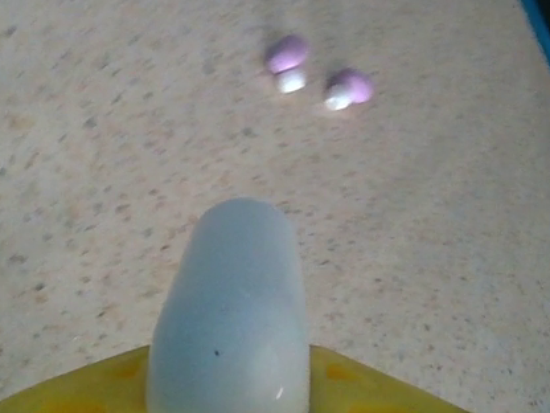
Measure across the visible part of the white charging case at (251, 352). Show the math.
Real span ≈ 2.1 cm
Edge pixels: (150, 352), (308, 352)
Span in pixels = 308 − 150 = 158 px
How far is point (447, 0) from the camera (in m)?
0.38
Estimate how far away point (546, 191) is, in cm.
40.4
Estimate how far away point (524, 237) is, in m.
0.36
